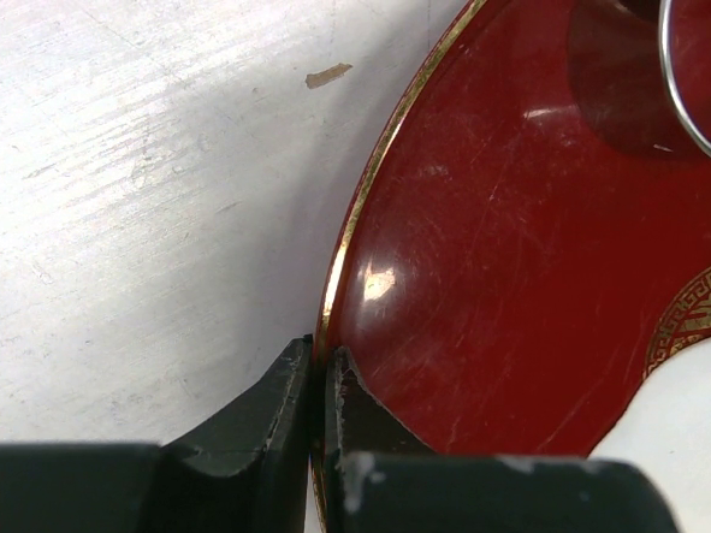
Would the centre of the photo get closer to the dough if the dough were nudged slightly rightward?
no

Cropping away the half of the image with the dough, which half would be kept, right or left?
left

